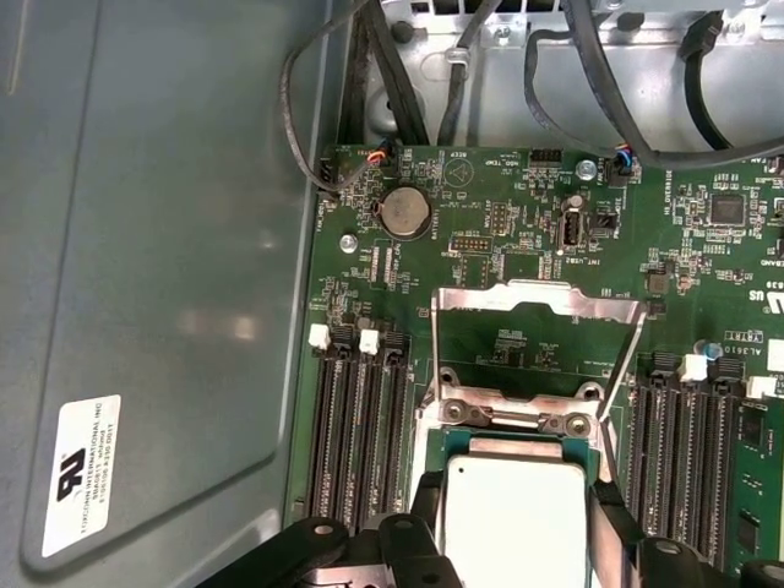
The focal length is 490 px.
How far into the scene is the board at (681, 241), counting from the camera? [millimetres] 182 millimetres
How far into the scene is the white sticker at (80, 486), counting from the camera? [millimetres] 102 millimetres
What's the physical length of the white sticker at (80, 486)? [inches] 1.2 inches
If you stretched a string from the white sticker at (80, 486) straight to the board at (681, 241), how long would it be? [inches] 8.0 inches
